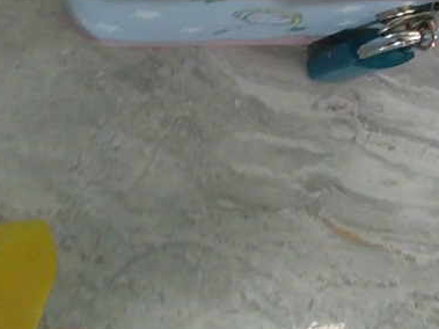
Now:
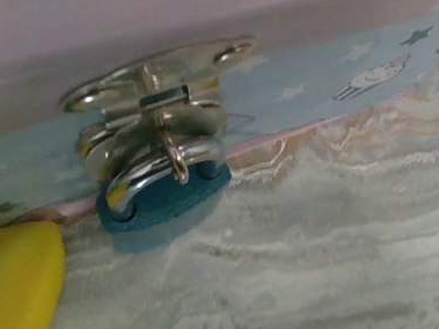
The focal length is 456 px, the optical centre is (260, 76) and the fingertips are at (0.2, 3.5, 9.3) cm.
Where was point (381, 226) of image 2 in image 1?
out of view
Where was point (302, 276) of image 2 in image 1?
[401, 103]
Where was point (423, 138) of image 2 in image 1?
out of view
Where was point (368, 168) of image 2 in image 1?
out of view
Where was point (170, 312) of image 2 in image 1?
[329, 90]
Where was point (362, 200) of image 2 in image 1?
out of view
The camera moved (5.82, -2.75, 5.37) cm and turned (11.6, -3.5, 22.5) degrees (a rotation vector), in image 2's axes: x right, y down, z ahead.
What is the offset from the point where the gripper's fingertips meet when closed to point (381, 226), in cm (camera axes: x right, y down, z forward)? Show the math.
In image 1: out of view, so can't triangulate
Estimated depth: about 11.8 cm
Right of the camera = (x - centre x) * depth / focal length = (381 - 260) * 11.8 / 456 = 3.1 cm
Down from the camera = (y - centre y) * depth / focal length = (226 - 76) * 11.8 / 456 = 3.9 cm
From the fingertips = (right, down, depth) - fingertips = (3.1, 3.9, 11.8) - (0.2, 3.5, 9.3) = (2.9, 0.4, 2.5) cm
Between the fingers? no
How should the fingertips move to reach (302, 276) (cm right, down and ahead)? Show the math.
In image 1: (401, 103)
Lens distortion: small
Without the rotation = (401, 103) rotated by (-11.6, 3.5, -22.5) degrees = (453, 132)
Disparity in x = 453 - 302 = 151 px
Pixels from centre = 453 - 260 = 193 px
Depth = (focal length * move right - pixels from centre * move ahead) / disparity = (456 * 5.82 - 193 * 5.37) / 151 = (2653.92 - 1036.41) / 151 = 1617.51 / 151 = 10.7 cm
Right of the camera = (x - centre x) * depth / focal length = (302 - 260) * 10.7 / 456 = 1.0 cm
Down from the camera = (y - centre y) * depth / focal length = (276 - 76) * 10.7 / 456 = 4.7 cm
From the fingertips = (right, down, depth) - fingertips = (1.0, 4.7, 10.7) - (0.2, 3.5, 9.3) = (0.8, 1.2, 1.4) cm
Between the fingers? maybe
